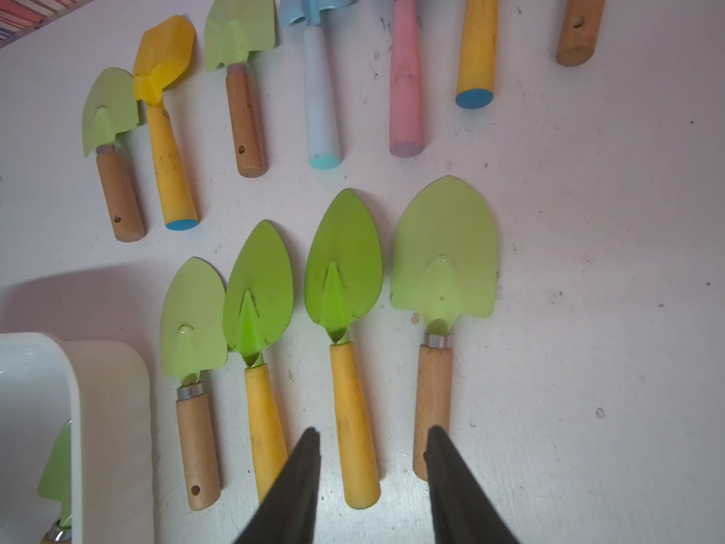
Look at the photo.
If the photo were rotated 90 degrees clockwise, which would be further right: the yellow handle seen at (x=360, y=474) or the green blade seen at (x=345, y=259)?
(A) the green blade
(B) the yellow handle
(A)
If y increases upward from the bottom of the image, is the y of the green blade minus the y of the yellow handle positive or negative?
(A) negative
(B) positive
(B)
